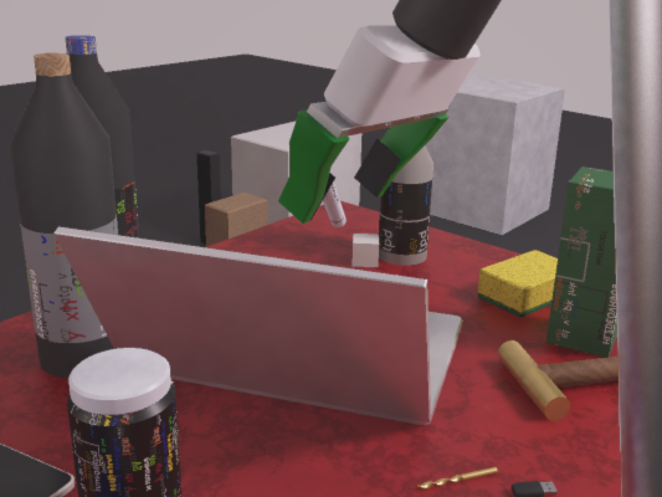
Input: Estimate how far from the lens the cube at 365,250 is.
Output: about 41.7 inches
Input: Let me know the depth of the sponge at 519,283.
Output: about 36.8 inches
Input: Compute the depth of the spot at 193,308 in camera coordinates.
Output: about 27.3 inches
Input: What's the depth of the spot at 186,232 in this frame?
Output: about 113.5 inches
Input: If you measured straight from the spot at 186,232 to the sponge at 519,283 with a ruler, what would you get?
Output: about 82.4 inches
